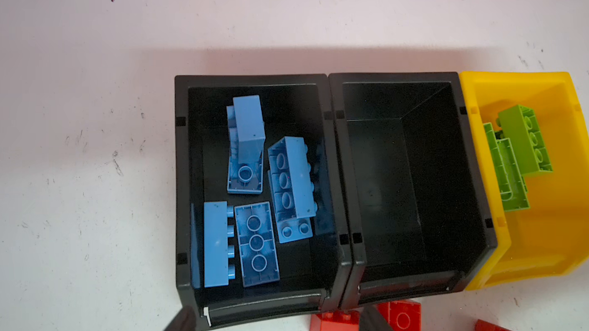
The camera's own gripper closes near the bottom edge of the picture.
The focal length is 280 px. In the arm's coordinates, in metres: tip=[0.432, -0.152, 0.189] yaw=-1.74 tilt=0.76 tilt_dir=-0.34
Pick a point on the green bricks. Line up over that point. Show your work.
Green bricks: at (520, 141)
Where the gripper would land: (247, 280)
Offset right in the image ≈ 0.259 m
Offset up in the image ≈ 0.118 m
Image right, in the arm's axes = (cos(yaw), sin(yaw)) = (cos(-1.74), sin(-1.74)) = (-0.168, -0.986)
Image up, in the arm's axes = (-sin(yaw), cos(yaw)) = (0.986, -0.168)
Move = offset right × image right + offset up × image up = 0.259 × (-0.168, -0.986) + 0.118 × (0.986, -0.168) = (0.073, -0.275) m
New position = tip + move = (0.432, -0.152) + (0.073, -0.275) = (0.505, -0.427) m
Length of the move = √(0.073² + (-0.275)²) = 0.285 m
Lined up before moving (within 0.02 m)? 0.285 ≥ 0.02, so no
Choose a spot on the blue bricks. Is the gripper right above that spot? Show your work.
Blue bricks: at (255, 244)
Where the gripper would land: (247, 280)
Offset right in the image ≈ 0.006 m
Offset up in the image ≈ 0.028 m
Image right, in the arm's axes = (cos(yaw), sin(yaw)) = (cos(-1.74), sin(-1.74)) = (-0.168, -0.986)
Image up, in the arm's axes = (-sin(yaw), cos(yaw)) = (0.986, -0.168)
Move = offset right × image right + offset up × image up = 0.006 × (-0.168, -0.986) + 0.028 × (0.986, -0.168) = (0.027, -0.011) m
New position = tip + move = (0.432, -0.152) + (0.027, -0.011) = (0.459, -0.163) m
Length of the move = √(0.027² + (-0.011)²) = 0.029 m
Lined up (within 0.02 m)? 0.029 ≥ 0.02, so no
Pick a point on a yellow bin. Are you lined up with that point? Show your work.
Yellow bin: at (568, 231)
Where the gripper would land: (247, 280)
Offset right in the image ≈ 0.311 m
Offset up in the image ≈ 0.039 m
Image right, in the arm's axes = (cos(yaw), sin(yaw)) = (cos(-1.74), sin(-1.74)) = (-0.168, -0.986)
Image up, in the arm's axes = (-sin(yaw), cos(yaw)) = (0.986, -0.168)
Move = offset right × image right + offset up × image up = 0.311 × (-0.168, -0.986) + 0.039 × (0.986, -0.168) = (-0.014, -0.313) m
New position = tip + move = (0.432, -0.152) + (-0.014, -0.313) = (0.418, -0.465) m
Length of the move = √((-0.014)² + (-0.313)²) = 0.313 m
Lined up (within 0.02 m)? 0.313 ≥ 0.02, so no
